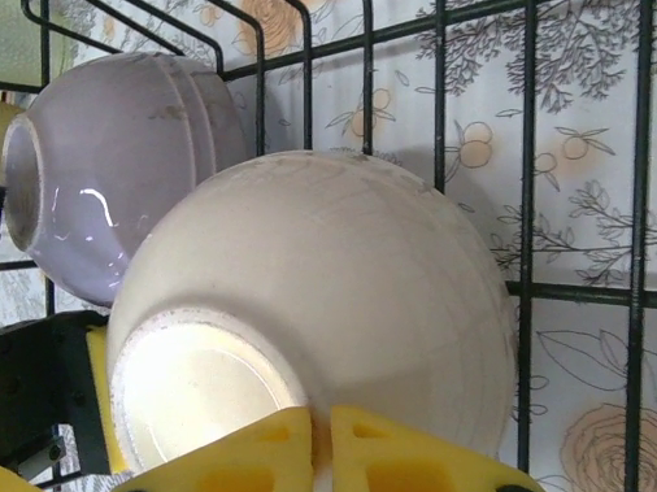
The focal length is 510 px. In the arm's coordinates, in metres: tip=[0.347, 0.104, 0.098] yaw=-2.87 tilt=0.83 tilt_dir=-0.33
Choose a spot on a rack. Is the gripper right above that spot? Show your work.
Rack: at (639, 303)
Going straight down, the gripper lands at: (507, 346)
Offset right in the picture ≈ 0.036 m
Offset up in the picture ≈ 0.016 m
Picture right, in the arm's axes = (cos(yaw), sin(yaw)) = (cos(-2.87), sin(-2.87)) = (-0.963, -0.268)
Picture up, in the arm's axes = (-sin(yaw), cos(yaw)) = (0.268, -0.963)
Move = offset right × picture right + offset up × picture up = 0.036 × (-0.963, -0.268) + 0.016 × (0.268, -0.963) = (-0.030, -0.025) m
New position = tip + move = (0.347, 0.104) + (-0.030, -0.025) = (0.317, 0.079) m
Length of the move = √((-0.030)² + (-0.025)²) = 0.039 m
Lined up (within 0.02 m)? 0.039 ≥ 0.02, so no
